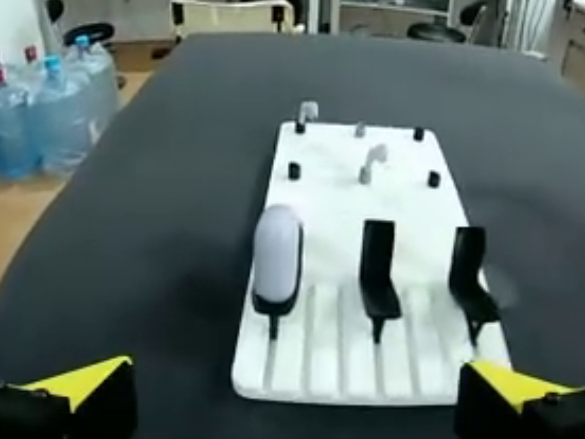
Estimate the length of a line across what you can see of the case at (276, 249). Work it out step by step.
Real span: about 6.1 cm
Opposite edges: (276, 204), (276, 317)
Span in pixels = 317 - 204 = 113 px
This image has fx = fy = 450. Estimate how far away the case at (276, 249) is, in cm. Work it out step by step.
Distance = focal length * real span / span in pixels = 450 * 6.1 / 113 = 24.3 cm
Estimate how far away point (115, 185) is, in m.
0.382
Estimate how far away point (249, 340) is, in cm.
24.5
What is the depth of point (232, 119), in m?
0.485
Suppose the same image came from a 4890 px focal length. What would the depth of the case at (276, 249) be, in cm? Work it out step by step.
Distance = focal length * real span / span in pixels = 4890 * 6.1 / 113 = 264.0 cm
